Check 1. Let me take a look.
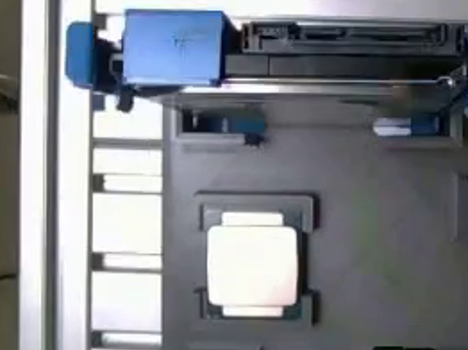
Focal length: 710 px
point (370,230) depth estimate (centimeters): 33
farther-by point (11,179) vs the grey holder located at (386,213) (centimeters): 97
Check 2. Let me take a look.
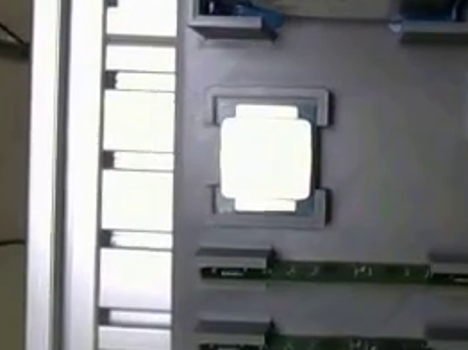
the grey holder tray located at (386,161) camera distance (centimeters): 33
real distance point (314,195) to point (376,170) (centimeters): 3
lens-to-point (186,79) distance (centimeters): 35
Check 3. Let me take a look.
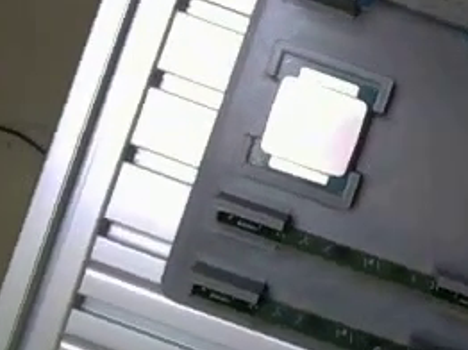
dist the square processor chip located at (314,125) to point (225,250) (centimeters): 8
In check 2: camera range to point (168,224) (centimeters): 36
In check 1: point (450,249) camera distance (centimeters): 33
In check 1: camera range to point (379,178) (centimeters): 33
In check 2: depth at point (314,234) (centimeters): 34
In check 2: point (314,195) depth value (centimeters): 33
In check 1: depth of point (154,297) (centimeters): 36
